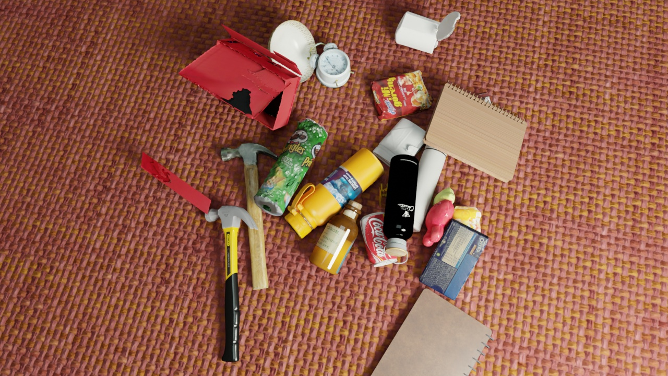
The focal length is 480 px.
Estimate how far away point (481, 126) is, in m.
1.05
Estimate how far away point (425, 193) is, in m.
1.02
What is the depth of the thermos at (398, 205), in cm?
98.2
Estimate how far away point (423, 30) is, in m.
1.07
